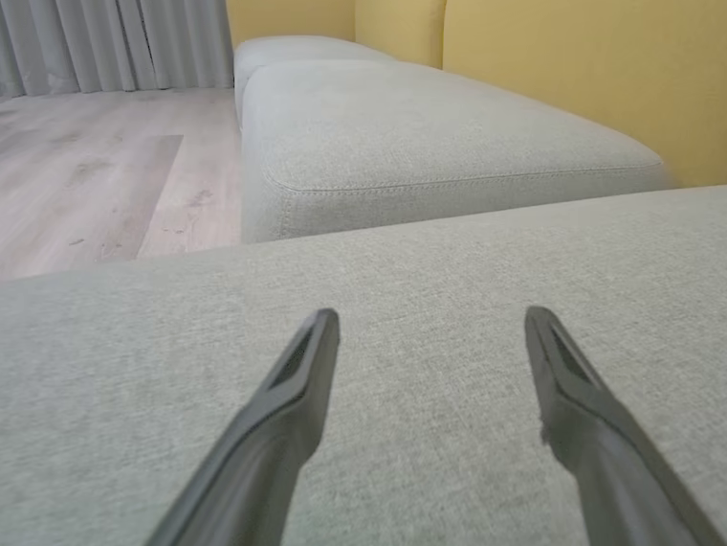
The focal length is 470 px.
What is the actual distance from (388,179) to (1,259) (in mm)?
1048

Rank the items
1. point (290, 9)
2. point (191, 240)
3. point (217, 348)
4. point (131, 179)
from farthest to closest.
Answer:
point (290, 9) > point (131, 179) > point (191, 240) > point (217, 348)

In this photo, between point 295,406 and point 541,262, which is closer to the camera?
point 295,406

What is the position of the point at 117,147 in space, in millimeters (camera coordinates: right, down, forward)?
(-941, -482, 1936)

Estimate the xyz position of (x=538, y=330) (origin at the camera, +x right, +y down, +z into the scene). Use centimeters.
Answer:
(3.6, 1.2, 9.2)

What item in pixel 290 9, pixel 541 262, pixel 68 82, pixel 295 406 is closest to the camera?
pixel 295 406

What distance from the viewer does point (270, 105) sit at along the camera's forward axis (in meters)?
0.837

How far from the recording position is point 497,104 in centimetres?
73.4

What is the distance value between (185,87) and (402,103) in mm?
3014

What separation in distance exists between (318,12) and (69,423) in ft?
8.994

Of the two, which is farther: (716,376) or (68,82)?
(68,82)

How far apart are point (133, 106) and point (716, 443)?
3090 millimetres

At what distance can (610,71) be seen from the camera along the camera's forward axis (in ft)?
2.438

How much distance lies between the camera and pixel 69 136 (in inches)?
83.95

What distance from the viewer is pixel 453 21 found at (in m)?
1.362

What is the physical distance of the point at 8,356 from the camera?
190 mm

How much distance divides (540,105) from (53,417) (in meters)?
0.847

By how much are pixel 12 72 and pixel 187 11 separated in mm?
1095

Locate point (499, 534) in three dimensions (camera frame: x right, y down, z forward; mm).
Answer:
(33, 64, 108)

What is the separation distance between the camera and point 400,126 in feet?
1.968

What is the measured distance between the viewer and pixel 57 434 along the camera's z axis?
0.491 ft

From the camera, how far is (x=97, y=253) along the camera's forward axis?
3.701 feet

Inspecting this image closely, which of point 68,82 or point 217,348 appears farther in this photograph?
point 68,82
